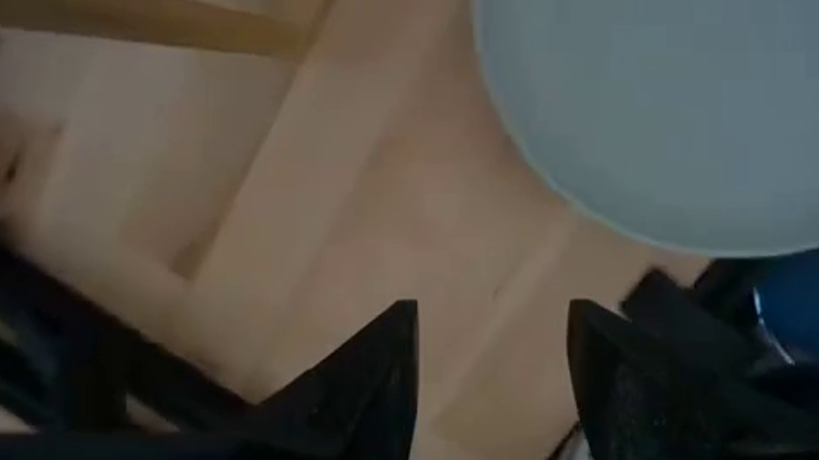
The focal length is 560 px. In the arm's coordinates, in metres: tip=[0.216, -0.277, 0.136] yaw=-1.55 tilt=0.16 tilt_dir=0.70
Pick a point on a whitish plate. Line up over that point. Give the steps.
Whitish plate: pixel (740, 59)
Spot straight below the gripper: (505, 200)
Offset right in the image ≈ 0.092 m
Offset up in the image ≈ 0.060 m
Image right, in the arm's axes = (cos(yaw), sin(yaw)) = (cos(-1.55), sin(-1.55)) = (0.021, -1.000)
Image up, in the arm's axes = (-sin(yaw), cos(yaw)) = (1.000, 0.021)
Move = offset right × image right + offset up × image up = 0.092 × (0.021, -1.000) + 0.060 × (1.000, 0.021) = (0.062, -0.091) m
Target = tip + move = (0.216, -0.277) + (0.062, -0.091) = (0.278, -0.368) m
Distance to move = √(0.062² + (-0.091)²) = 0.110 m
Lined up to begin with (within 0.02 m)? 0.110 ≥ 0.02, so no
